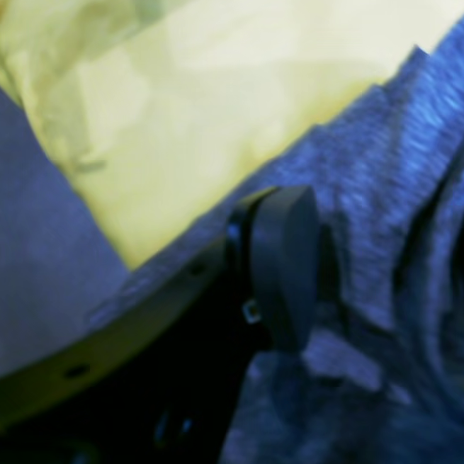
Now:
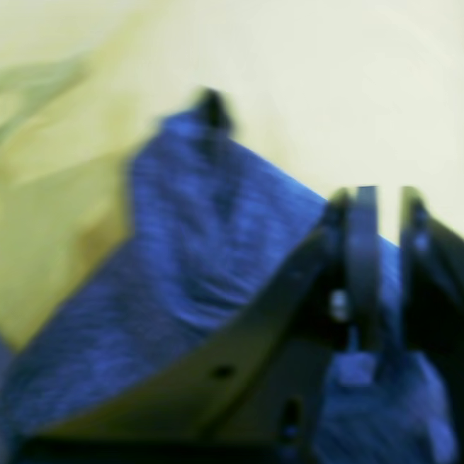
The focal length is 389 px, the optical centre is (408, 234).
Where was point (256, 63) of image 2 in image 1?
out of view
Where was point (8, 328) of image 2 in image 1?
[119, 223]
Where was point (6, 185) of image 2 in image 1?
[132, 31]
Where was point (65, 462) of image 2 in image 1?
on the gripper
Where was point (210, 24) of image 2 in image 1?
out of view
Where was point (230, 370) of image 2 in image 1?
on the gripper
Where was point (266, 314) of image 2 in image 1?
on the gripper
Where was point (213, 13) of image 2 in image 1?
out of view
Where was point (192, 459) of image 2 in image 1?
on the gripper
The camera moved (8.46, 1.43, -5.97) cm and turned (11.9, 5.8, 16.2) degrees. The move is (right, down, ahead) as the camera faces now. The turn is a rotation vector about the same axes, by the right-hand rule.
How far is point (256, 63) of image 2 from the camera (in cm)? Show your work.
In image 1: out of view, so can't triangulate
Depth by eye ~ 24.3 cm
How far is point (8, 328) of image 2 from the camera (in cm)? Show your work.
In image 1: (119, 223)
Lens distortion: too large to triangulate
Depth by eye ~ 20.9 cm
